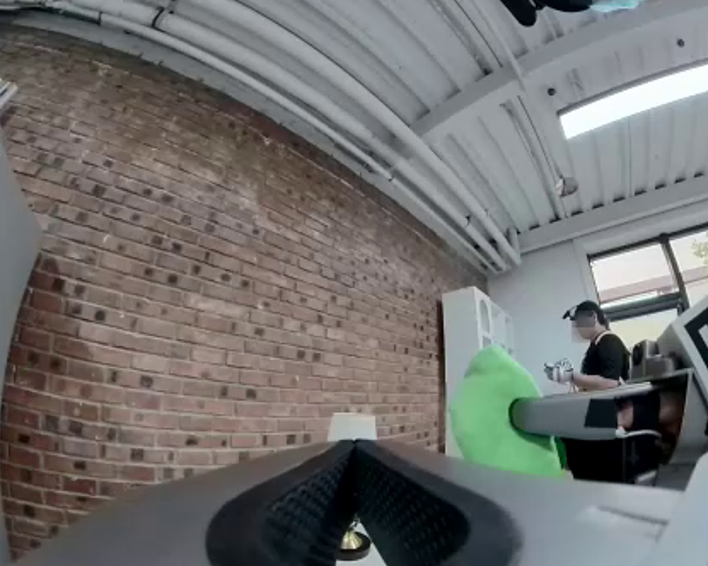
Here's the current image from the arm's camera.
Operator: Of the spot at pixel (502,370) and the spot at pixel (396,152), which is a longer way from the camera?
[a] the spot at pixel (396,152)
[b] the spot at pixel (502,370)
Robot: a
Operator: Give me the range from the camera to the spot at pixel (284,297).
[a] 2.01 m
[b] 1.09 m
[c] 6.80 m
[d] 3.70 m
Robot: b
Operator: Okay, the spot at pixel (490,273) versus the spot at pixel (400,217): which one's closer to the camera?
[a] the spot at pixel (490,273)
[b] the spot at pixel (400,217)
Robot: b
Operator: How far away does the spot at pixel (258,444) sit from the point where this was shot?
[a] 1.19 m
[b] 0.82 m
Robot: b
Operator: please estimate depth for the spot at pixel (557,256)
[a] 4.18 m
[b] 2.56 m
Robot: b
